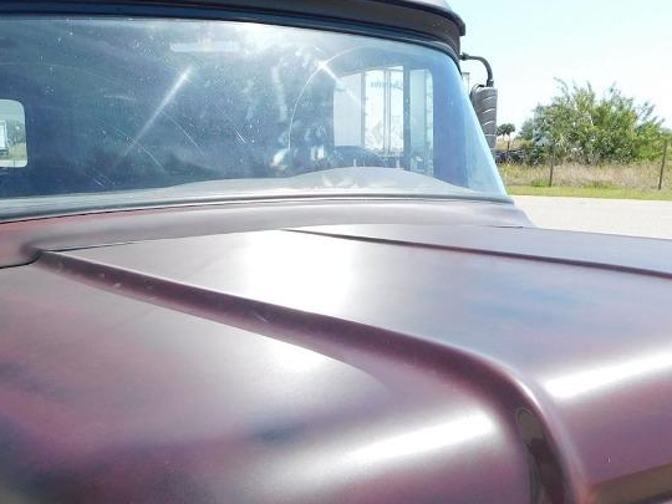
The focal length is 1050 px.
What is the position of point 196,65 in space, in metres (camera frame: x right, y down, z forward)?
(-0.32, -0.43, 2.49)

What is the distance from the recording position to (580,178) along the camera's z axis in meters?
37.1

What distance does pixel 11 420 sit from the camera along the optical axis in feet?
3.76

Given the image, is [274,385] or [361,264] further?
[361,264]

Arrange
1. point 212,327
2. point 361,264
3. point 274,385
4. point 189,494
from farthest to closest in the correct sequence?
point 361,264
point 212,327
point 274,385
point 189,494

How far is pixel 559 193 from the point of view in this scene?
3106cm

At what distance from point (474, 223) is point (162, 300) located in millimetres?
1230

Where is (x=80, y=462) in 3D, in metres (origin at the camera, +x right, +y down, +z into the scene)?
(-0.25, 0.20, 1.00)

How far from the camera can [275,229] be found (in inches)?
92.0

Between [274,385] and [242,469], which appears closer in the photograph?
[242,469]

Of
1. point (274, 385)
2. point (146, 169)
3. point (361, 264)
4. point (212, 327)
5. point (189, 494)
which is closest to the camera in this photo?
point (189, 494)

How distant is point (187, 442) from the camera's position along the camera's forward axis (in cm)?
101

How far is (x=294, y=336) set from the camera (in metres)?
1.38

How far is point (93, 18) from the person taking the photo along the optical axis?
2406mm

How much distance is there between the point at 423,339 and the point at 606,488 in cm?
30

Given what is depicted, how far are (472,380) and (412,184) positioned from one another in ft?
5.70

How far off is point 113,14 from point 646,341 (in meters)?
1.59

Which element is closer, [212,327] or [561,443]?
[561,443]

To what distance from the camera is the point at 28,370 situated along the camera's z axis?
1308 mm

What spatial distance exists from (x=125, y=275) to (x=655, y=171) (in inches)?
1389

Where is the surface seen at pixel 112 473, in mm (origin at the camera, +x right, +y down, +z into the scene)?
(-211, 208, 966)

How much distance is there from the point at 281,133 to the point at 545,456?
5.39ft

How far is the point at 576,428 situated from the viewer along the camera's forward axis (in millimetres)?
1095
